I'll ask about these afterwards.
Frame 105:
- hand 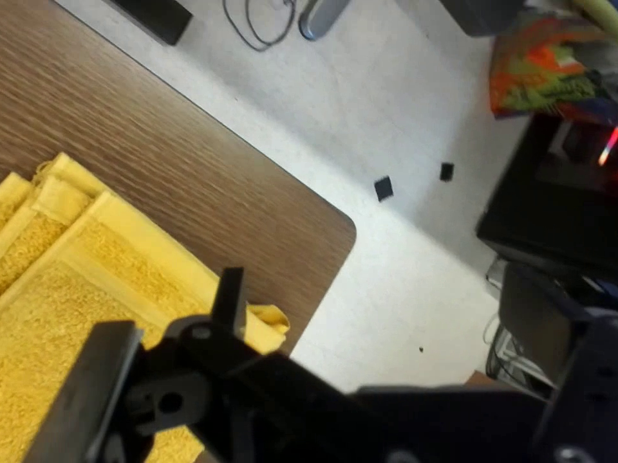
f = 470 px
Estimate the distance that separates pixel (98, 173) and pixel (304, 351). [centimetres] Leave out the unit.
113
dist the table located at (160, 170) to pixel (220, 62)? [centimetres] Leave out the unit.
80
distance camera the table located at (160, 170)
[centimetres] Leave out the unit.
27
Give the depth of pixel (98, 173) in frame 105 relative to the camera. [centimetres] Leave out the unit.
25
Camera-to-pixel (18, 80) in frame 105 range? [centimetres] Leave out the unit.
23
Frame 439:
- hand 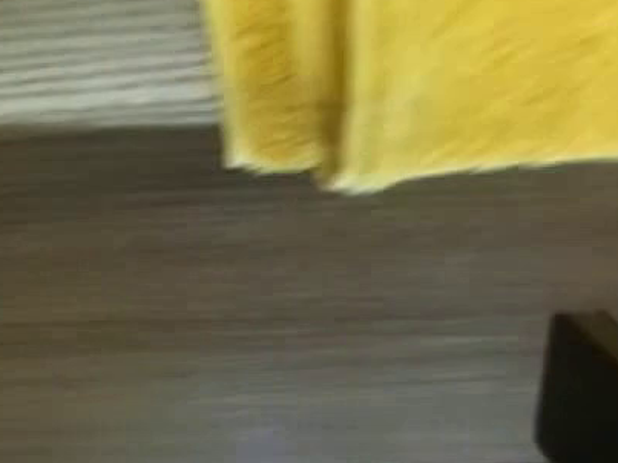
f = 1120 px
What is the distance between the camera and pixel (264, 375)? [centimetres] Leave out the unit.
34
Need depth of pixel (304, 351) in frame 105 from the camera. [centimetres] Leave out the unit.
132
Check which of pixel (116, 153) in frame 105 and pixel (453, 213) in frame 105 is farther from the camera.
pixel (453, 213) in frame 105
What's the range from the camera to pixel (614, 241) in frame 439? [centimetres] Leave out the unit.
32
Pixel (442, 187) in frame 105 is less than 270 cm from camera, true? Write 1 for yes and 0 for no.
1
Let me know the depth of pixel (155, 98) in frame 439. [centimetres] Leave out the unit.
26
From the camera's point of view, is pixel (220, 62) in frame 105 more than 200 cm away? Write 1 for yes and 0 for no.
0
